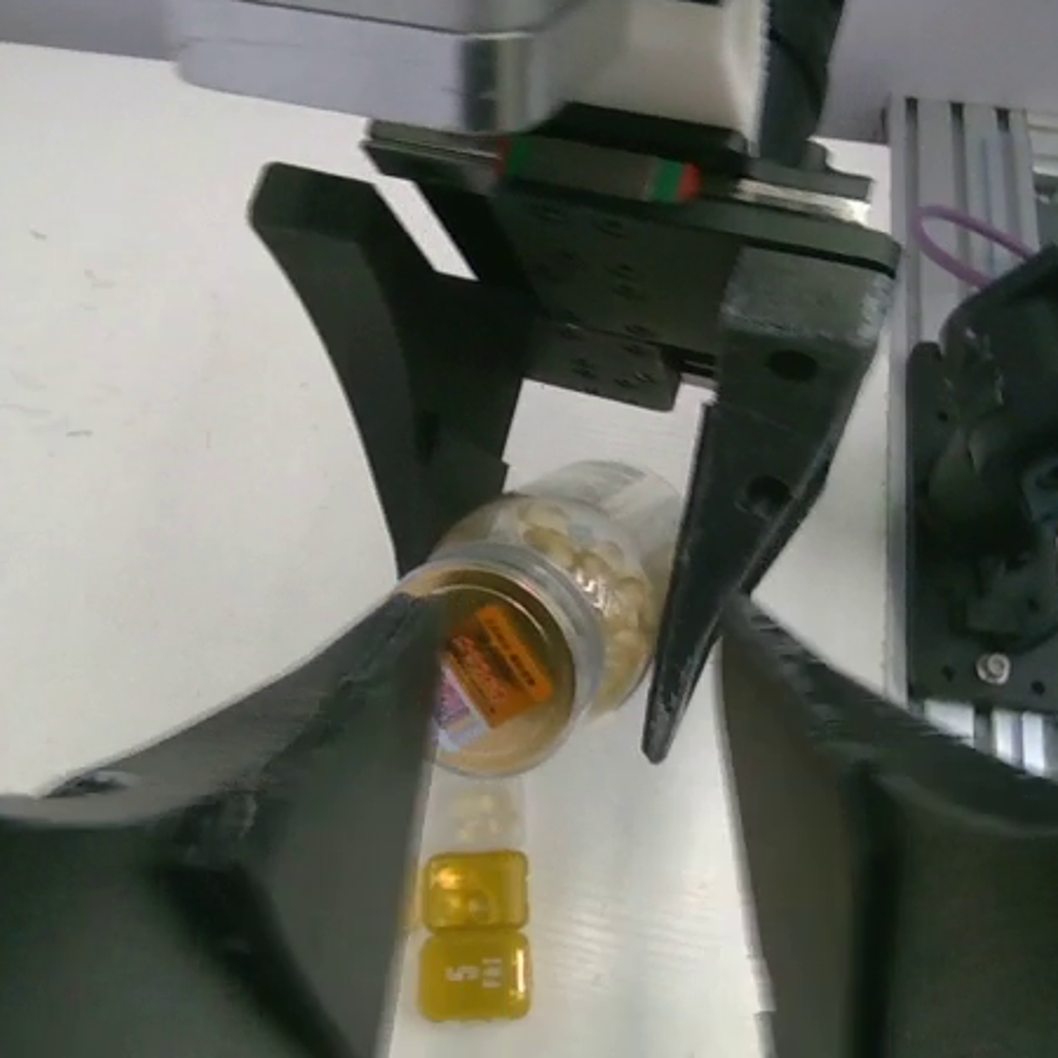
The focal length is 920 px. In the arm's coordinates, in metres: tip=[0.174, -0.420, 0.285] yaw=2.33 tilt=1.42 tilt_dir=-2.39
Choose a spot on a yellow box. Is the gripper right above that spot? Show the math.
Yellow box: pixel (475, 970)
Where the gripper would land: (574, 627)
Error right in the picture ≈ -0.040 m
Error up in the picture ≈ -0.035 m
Picture right, in the arm's axes = (cos(yaw), sin(yaw)) = (cos(2.33), sin(2.33)) = (-0.688, 0.725)
Picture up, in the arm's axes = (-sin(yaw), cos(yaw)) = (-0.725, -0.688)
Move = error right × picture right + error up × picture up = -0.040 × (-0.688, 0.725) + (-0.035) × (-0.725, -0.688) = (0.053, -0.005) m
New position = tip + move = (0.174, -0.420) + (0.053, -0.005) = (0.227, -0.425) m
Length of the move = √(0.053² + (-0.005)²) = 0.053 m
Lined up (within 0.02 m)? 0.053 ≥ 0.02, so no
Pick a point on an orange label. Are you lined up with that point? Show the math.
Orange label: pixel (503, 676)
Where the gripper would land: (574, 627)
Error right in the picture ≈ -0.012 m
Error up in the picture ≈ -0.007 m
Picture right, in the arm's axes = (cos(yaw), sin(yaw)) = (cos(2.33), sin(2.33)) = (-0.688, 0.725)
Picture up, in the arm's axes = (-sin(yaw), cos(yaw)) = (-0.725, -0.688)
Move = error right × picture right + error up × picture up = -0.012 × (-0.688, 0.725) + (-0.007) × (-0.725, -0.688) = (0.013, -0.004) m
New position = tip + move = (0.174, -0.420) + (0.013, -0.004) = (0.187, -0.424) m
Length of the move = √(0.013² + (-0.004)²) = 0.014 m
Lined up (within 0.02 m)? 0.014 < 0.02, so yes
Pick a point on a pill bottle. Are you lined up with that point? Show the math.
Pill bottle: pixel (554, 575)
Where the gripper would land: (574, 627)
Error right in the picture ≈ -0.004 m
Error up in the picture ≈ 0.011 m
Picture right, in the arm's axes = (cos(yaw), sin(yaw)) = (cos(2.33), sin(2.33)) = (-0.688, 0.725)
Picture up, in the arm's axes = (-sin(yaw), cos(yaw)) = (-0.725, -0.688)
Move = error right × picture right + error up × picture up = -0.004 × (-0.688, 0.725) + 0.011 × (-0.725, -0.688) = (-0.005, -0.010) m
New position = tip + move = (0.174, -0.420) + (-0.005, -0.010) = (0.169, -0.430) m
Length of the move = √((-0.005)² + (-0.010)²) = 0.011 m
Lined up (within 0.02 m)? 0.011 < 0.02, so yes
